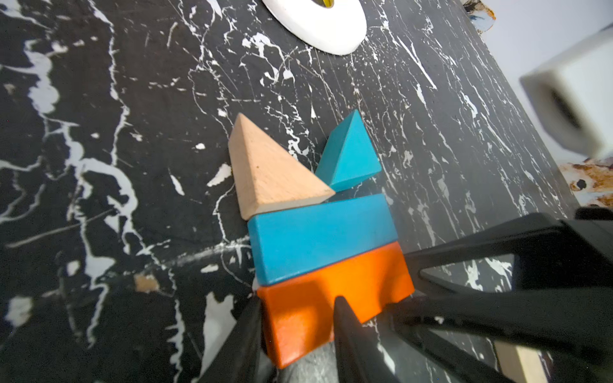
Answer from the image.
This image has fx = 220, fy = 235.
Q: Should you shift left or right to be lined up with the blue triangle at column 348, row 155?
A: Right
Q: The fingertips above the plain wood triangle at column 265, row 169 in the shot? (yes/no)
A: No
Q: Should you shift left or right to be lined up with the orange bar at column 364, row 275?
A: Right
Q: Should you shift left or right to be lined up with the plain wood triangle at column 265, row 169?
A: Left
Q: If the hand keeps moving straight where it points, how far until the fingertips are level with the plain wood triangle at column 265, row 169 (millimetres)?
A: 22 mm
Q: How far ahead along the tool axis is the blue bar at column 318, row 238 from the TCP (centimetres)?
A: 2.3 cm
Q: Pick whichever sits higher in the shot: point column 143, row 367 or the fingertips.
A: The fingertips
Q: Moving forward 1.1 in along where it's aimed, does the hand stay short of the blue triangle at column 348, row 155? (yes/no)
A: Yes
